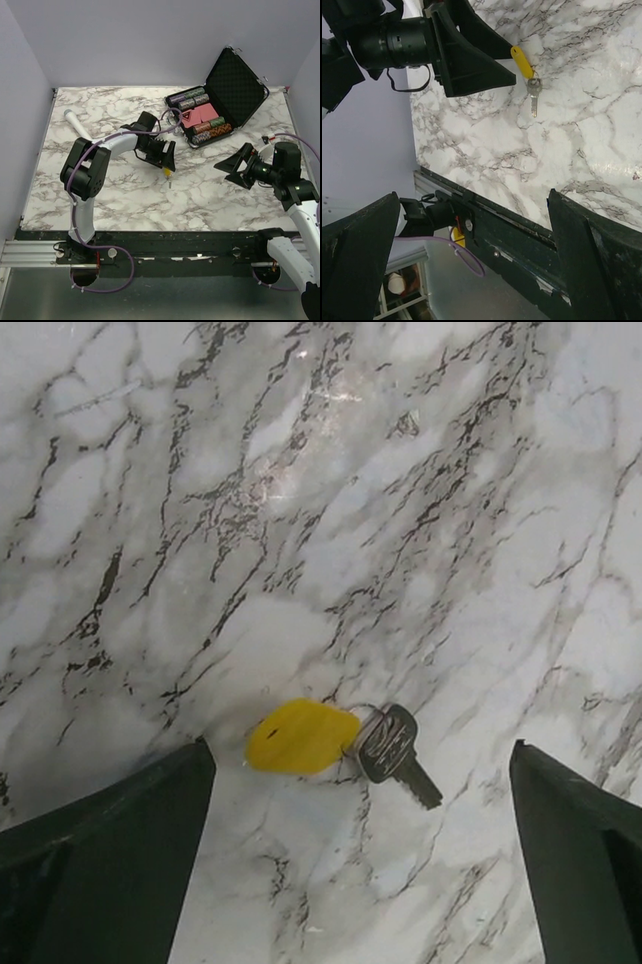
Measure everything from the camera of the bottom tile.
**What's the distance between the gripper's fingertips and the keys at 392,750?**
4.4 centimetres

